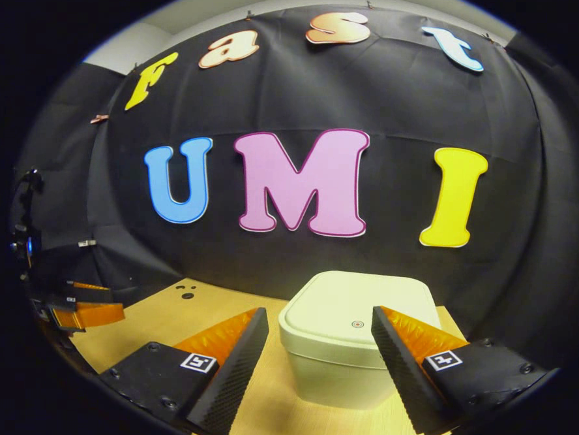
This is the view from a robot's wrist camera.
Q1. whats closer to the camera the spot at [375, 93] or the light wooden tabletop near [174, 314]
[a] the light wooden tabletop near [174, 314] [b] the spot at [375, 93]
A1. [b]

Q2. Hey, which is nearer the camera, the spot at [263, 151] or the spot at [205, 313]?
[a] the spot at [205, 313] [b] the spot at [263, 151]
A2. [b]

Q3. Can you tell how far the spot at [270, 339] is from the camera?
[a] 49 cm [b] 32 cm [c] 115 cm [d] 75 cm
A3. [a]

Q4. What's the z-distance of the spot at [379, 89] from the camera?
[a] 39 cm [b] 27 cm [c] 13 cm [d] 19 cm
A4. [a]

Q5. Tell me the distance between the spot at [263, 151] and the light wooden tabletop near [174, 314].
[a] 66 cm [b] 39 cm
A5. [a]

